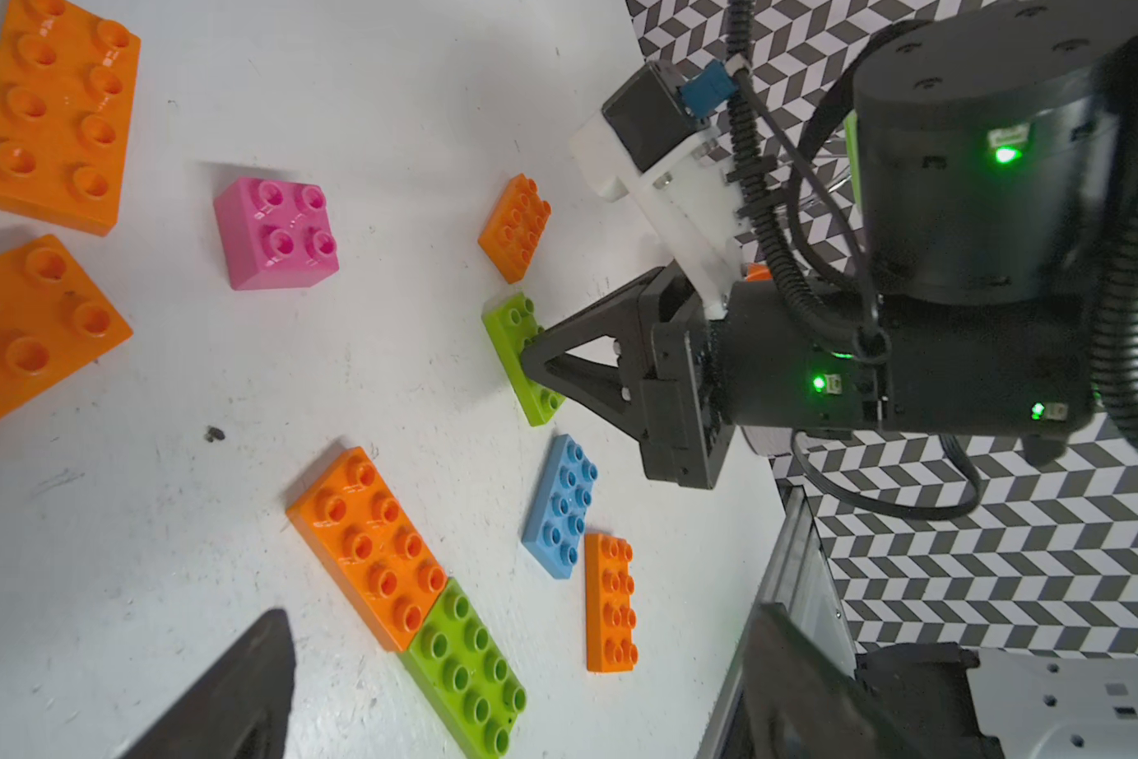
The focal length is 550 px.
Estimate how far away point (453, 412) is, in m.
0.259
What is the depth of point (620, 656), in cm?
28.7
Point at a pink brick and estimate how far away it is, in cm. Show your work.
Position in the image: (272, 216)
Endpoints: (222, 244), (328, 220)
Size in pixels = √((328 - 222)² + (244 - 220)²) = 109 px
Physical size ≈ 3.7 cm
Distance from the camera = focal length × physical size / size in pixels = 550 × 3.7 / 109 = 18.7 cm
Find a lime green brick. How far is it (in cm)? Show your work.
Position in the image: (453, 658)
Endpoints: (428, 699), (502, 652)
Size in pixels = √((502 - 428)² + (699 - 652)²) = 88 px
Physical size ≈ 3.4 cm
Distance from the camera = focal length × physical size / size in pixels = 550 × 3.4 / 88 = 21.2 cm
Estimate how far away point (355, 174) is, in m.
0.248
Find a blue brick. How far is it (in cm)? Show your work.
Position in the image: (557, 518)
Endpoints: (544, 567), (576, 443)
Size in pixels = √((576 - 544)² + (567 - 443)²) = 128 px
Physical size ≈ 6.4 cm
Distance from the camera = focal length × physical size / size in pixels = 550 × 6.4 / 128 = 27.5 cm
